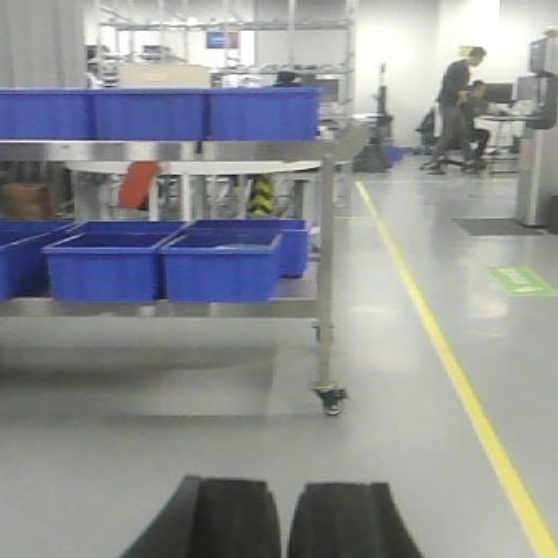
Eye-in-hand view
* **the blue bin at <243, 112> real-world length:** 1.1 feet
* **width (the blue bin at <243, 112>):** 0.5 feet
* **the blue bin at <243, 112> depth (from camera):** 8.0 feet
